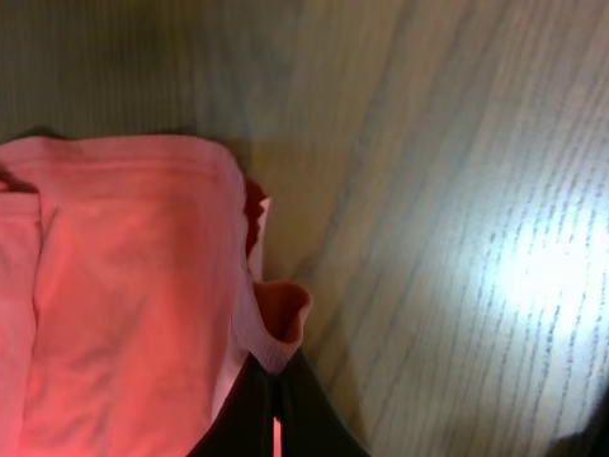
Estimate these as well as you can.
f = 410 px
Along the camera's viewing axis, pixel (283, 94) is 21.4 cm out.
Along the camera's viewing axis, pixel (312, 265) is 23.9 cm out.
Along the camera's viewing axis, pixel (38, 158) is 24.1 cm out.
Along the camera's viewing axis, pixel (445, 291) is 23.3 cm out.
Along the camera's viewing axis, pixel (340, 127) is 21.5 cm out.
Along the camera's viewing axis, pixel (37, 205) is 24.6 cm out.
